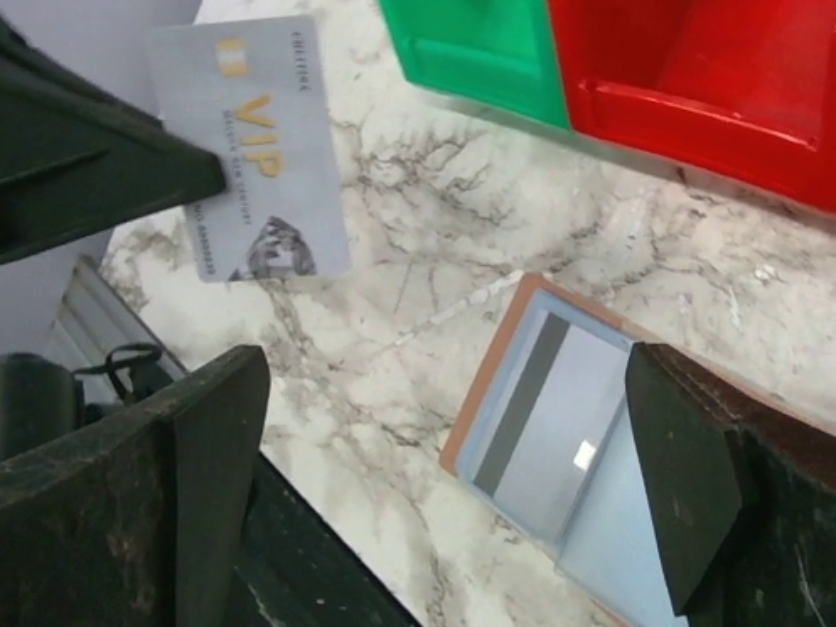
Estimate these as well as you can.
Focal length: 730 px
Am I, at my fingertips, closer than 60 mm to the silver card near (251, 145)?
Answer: No
